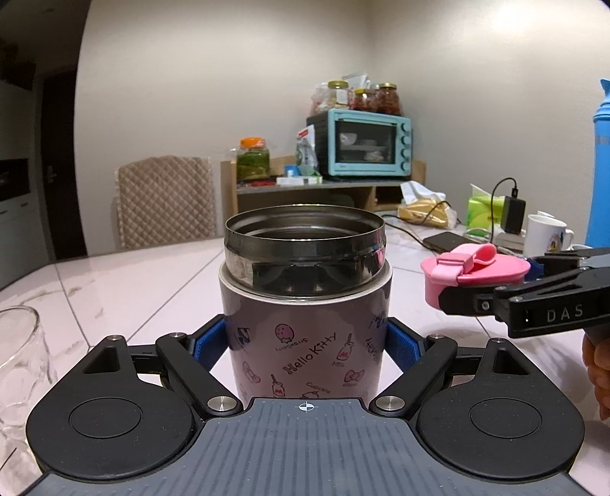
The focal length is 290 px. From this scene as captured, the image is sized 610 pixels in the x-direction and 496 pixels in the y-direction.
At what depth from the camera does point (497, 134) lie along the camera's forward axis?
81.6 cm

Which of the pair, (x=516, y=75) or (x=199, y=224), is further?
(x=199, y=224)

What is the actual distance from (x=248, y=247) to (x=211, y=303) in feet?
0.797

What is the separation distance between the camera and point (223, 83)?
1119 mm

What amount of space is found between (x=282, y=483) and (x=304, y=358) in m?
0.063

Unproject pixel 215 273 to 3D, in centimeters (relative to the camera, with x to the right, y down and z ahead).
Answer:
(-13.0, 3.0, 39.5)

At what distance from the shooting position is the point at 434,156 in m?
1.130

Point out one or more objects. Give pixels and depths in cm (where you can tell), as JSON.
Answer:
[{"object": "pink Hello Kitty flask", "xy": [305, 343], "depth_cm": 9.9}, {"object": "blue bottle", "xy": [601, 172]}, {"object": "clear glass", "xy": [19, 366]}, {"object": "white mug", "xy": [545, 235], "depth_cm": 34.4}, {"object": "cap", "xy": [477, 273], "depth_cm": 16.0}]

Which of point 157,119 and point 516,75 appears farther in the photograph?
point 157,119

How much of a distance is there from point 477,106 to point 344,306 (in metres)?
1.166

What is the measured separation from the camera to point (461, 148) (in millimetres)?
988

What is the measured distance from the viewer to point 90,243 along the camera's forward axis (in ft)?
3.563

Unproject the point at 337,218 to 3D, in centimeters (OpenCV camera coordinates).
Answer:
(1.4, -1.5, 12.6)

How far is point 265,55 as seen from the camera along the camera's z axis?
1.139 metres

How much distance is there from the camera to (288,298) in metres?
0.096

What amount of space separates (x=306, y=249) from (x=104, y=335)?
0.270 m

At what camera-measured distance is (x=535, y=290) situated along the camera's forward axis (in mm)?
113

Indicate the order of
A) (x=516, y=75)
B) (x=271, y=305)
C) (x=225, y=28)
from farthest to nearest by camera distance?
(x=225, y=28) > (x=516, y=75) > (x=271, y=305)
